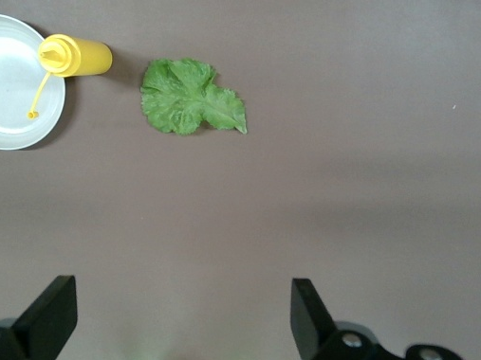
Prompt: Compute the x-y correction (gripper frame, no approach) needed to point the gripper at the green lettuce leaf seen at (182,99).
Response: 2.8 cm left and 9.5 cm up

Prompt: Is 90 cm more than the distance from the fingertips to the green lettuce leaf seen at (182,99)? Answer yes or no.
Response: yes

